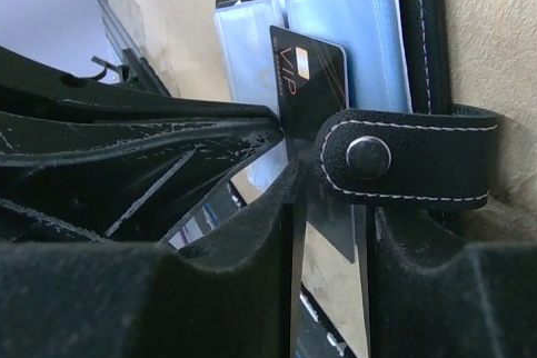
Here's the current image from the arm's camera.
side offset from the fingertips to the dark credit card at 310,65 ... 7 millimetres left
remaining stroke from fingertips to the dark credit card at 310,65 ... 26 millimetres
